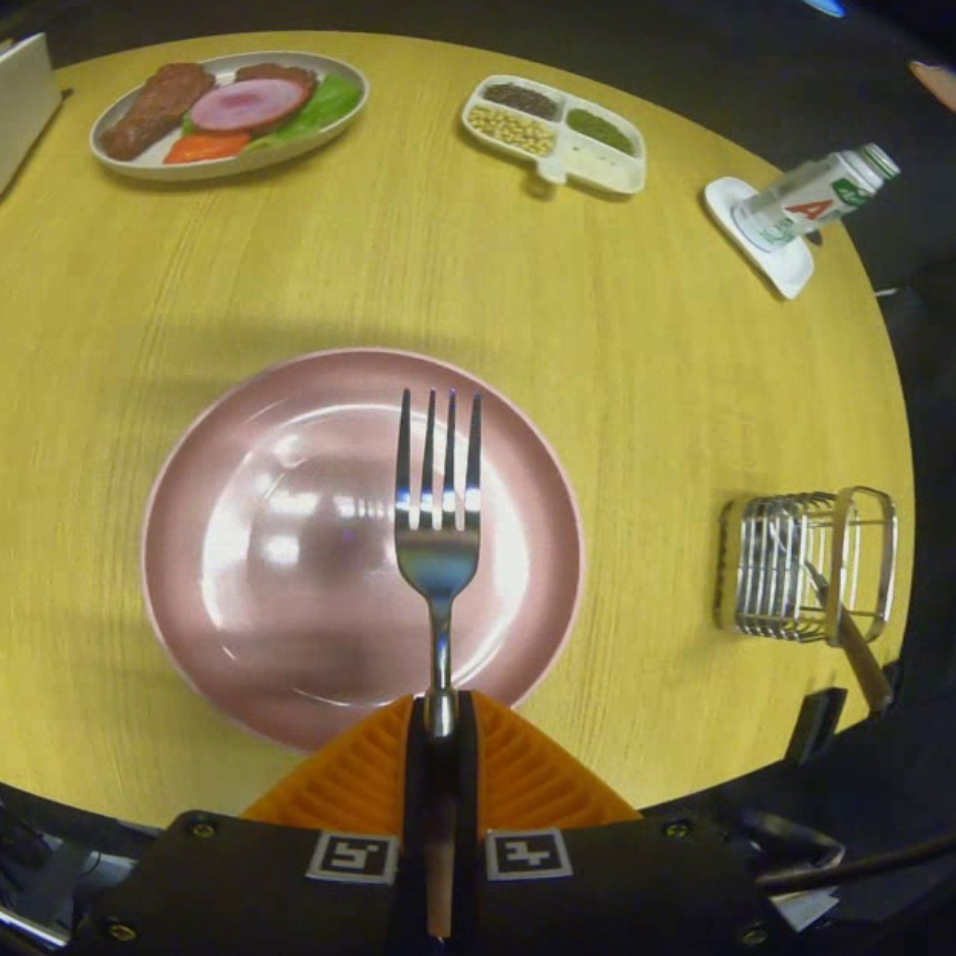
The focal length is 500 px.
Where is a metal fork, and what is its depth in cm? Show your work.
Location: (440, 537)
Edges: (398, 565), (477, 565)
Span in pixels = 477 − 398 = 79 px
Real span ≈ 2.2 cm
Depth = focal length × real span / span in pixels = 500 × 2.2 / 79 = 13.9 cm
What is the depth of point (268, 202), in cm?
24.1
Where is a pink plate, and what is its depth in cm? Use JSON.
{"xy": [289, 618], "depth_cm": 21.7}
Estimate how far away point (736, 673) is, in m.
0.30
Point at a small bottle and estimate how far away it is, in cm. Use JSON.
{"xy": [781, 214], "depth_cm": 30.2}
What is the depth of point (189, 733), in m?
0.20
